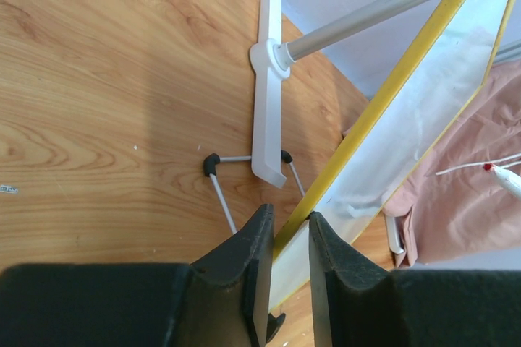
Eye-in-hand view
Question: By how much should the gripper move forward to bring its tips level with the tiny white tag at x=6, y=189?
Answer: 0.5 inches

Question: Quick one: lateral offset from the jaws to the tiny white tag at x=6, y=189?
Answer: left: 5.9 inches

